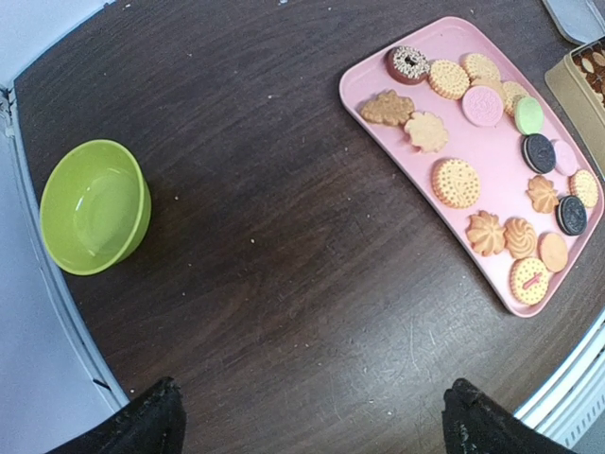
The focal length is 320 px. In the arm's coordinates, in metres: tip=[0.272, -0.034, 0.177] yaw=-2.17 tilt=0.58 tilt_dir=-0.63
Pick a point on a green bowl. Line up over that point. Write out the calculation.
Green bowl: pixel (95, 207)
Where the gripper would land: (309, 330)
Gap right in the picture ~ -0.202 m
Gap up in the picture ~ 0.104 m
Picture right, in the arm's axes = (cos(yaw), sin(yaw)) = (cos(-2.17), sin(-2.17)) = (-0.564, -0.826)
Picture up, in the arm's axes = (-sin(yaw), cos(yaw)) = (0.826, -0.564)
Move = gap right * picture right + gap up * picture up = -0.202 * (-0.564, -0.826) + 0.104 * (0.826, -0.564) = (0.200, 0.108) m
New position = tip + move = (0.272, -0.034) + (0.200, 0.108) = (0.472, 0.074) m
Length of the move = sqrt(0.200**2 + 0.108**2) = 0.227 m
Lined up to begin with (within 0.02 m)? 0.227 >= 0.02, so no
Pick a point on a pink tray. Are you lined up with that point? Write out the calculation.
Pink tray: pixel (490, 148)
Where the gripper would land: (309, 330)
Gap right in the picture ~ 0.186 m
Gap up in the picture ~ 0.172 m
Picture right, in the arm's axes = (cos(yaw), sin(yaw)) = (cos(-2.17), sin(-2.17)) = (-0.564, -0.826)
Picture up, in the arm's axes = (-sin(yaw), cos(yaw)) = (0.826, -0.564)
Move = gap right * picture right + gap up * picture up = 0.186 * (-0.564, -0.826) + 0.172 * (0.826, -0.564) = (0.037, -0.251) m
New position = tip + move = (0.272, -0.034) + (0.037, -0.251) = (0.309, -0.285) m
Length of the move = sqrt(0.037**2 + (-0.251)**2) = 0.254 m
Lined up (within 0.02 m)? 0.254 >= 0.02, so no
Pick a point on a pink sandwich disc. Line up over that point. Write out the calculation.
Pink sandwich disc: pixel (482, 103)
Where the gripper would land: (309, 330)
Gap right in the picture ~ 0.178 m
Gap up in the picture ~ 0.217 m
Picture right, in the arm's axes = (cos(yaw), sin(yaw)) = (cos(-2.17), sin(-2.17)) = (-0.564, -0.826)
Picture up, in the arm's axes = (-sin(yaw), cos(yaw)) = (0.826, -0.564)
Move = gap right * picture right + gap up * picture up = 0.178 * (-0.564, -0.826) + 0.217 * (0.826, -0.564) = (0.079, -0.269) m
New position = tip + move = (0.272, -0.034) + (0.079, -0.269) = (0.351, -0.303) m
Length of the move = sqrt(0.079**2 + (-0.269)**2) = 0.280 m
Lined up to begin with (within 0.02 m)? 0.280 >= 0.02, so no
